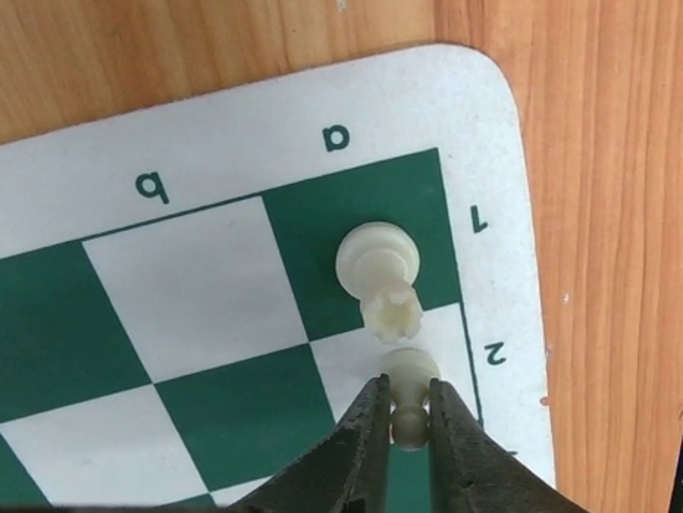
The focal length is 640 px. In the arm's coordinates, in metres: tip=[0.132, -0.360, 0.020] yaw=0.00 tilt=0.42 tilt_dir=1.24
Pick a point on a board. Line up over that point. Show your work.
Board: pixel (77, 340)
Going straight down, the gripper lands at: (403, 370)
Error right in the image ≈ -0.072 m
Error up in the image ≈ 0.015 m
Image right, in the arm's axes = (cos(yaw), sin(yaw)) = (cos(0.00), sin(0.00)) = (1.000, 0.000)
Image up, in the arm's axes = (-sin(yaw), cos(yaw)) = (0.000, 1.000)
Move = error right × image right + error up × image up = -0.072 × (1.000, 0.000) + 0.015 × (0.000, 1.000) = (-0.072, 0.015) m
Goal = tip + move = (0.132, -0.360) + (-0.072, 0.015) = (0.060, -0.345) m
Length of the move = √((-0.072)² + 0.015²) = 0.074 m
Lined up before the move (within 0.02 m)? 0.074 ≥ 0.02, so no
